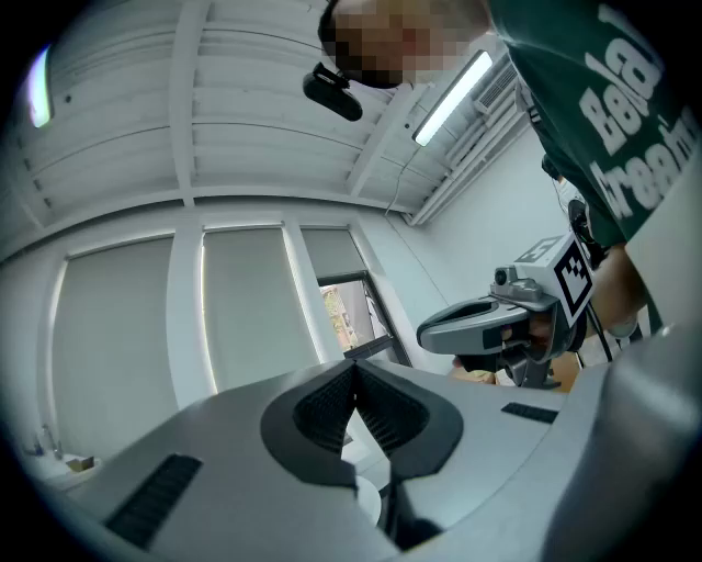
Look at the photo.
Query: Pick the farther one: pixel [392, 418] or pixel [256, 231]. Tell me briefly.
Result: Of pixel [392, 418] and pixel [256, 231], the one farther from the camera is pixel [256, 231].
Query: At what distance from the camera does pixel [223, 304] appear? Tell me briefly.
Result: From the viewpoint of this photo, pixel [223, 304] is 1.03 m away.
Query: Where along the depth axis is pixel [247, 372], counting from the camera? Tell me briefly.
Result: Looking through the camera, pixel [247, 372] is about 0.90 m away.
